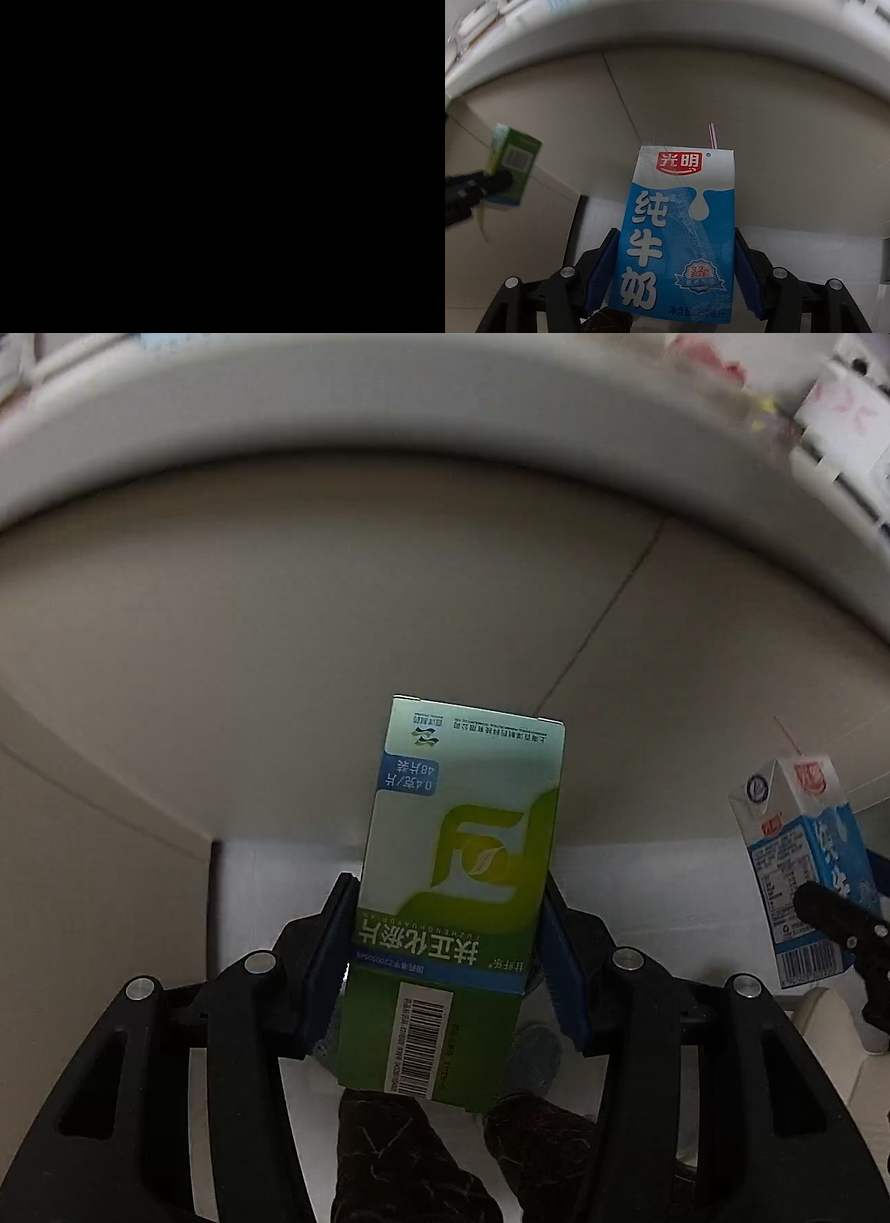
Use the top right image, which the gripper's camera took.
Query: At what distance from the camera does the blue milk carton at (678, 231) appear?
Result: about 102 mm
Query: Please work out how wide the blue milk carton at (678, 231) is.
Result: about 60 mm
